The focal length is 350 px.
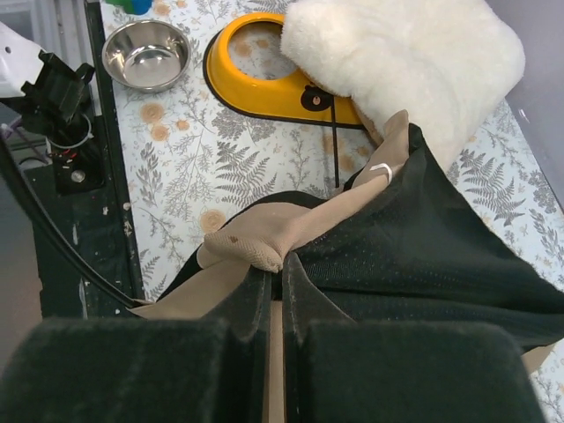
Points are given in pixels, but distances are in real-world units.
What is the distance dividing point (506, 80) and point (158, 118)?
1.897ft

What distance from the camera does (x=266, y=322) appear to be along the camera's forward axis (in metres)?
0.078

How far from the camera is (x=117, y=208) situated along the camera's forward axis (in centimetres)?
52.0

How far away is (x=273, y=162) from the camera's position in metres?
0.566

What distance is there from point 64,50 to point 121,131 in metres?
0.192

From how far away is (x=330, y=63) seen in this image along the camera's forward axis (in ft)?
1.597

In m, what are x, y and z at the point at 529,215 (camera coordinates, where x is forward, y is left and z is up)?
(0.590, -0.426, 0.000)

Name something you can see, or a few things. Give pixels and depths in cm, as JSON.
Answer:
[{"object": "cushion", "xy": [405, 62], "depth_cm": 49.1}]

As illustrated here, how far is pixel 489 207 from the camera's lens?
0.585 m

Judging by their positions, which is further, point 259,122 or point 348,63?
point 259,122

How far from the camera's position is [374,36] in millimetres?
492

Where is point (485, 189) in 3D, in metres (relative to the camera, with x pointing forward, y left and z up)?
(0.596, -0.352, 0.046)

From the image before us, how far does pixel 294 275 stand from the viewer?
0.112 metres

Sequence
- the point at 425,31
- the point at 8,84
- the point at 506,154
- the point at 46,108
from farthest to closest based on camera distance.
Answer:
1. the point at 506,154
2. the point at 425,31
3. the point at 46,108
4. the point at 8,84

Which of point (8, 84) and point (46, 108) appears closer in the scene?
point (8, 84)

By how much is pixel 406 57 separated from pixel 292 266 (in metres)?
0.485

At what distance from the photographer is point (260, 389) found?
0.058 m

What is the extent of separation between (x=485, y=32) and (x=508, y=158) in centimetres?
22.0
